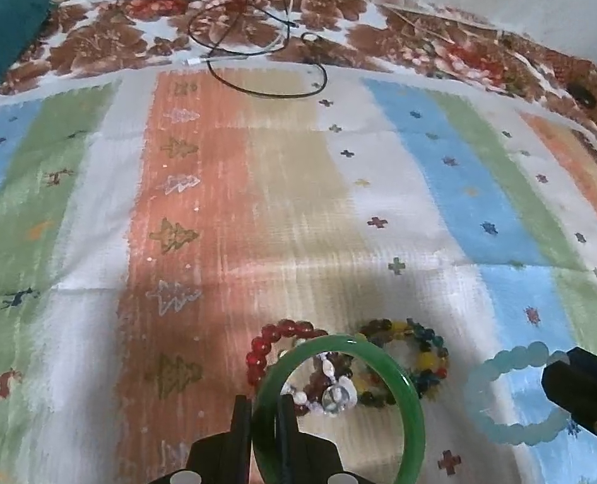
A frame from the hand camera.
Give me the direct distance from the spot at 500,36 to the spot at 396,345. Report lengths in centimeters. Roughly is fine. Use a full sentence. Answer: Measured in 3D, the distance from the spot at 500,36 to the spot at 396,345 is 99 centimeters.
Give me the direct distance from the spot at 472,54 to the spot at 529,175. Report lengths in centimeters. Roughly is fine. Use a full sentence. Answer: Measured in 3D, the distance from the spot at 472,54 to the spot at 529,175 is 42 centimeters.
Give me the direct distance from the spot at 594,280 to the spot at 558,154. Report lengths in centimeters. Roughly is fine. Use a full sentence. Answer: Measured in 3D, the distance from the spot at 594,280 to the spot at 558,154 is 31 centimeters.
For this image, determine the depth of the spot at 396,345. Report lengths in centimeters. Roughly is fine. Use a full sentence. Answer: The spot at 396,345 lies at roughly 29 centimeters from the camera.
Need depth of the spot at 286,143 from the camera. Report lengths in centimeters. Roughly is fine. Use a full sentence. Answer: The spot at 286,143 sits 45 centimeters from the camera.
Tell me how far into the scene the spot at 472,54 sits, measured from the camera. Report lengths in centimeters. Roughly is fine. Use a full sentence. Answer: The z-distance from the camera to the spot at 472,54 is 77 centimeters.
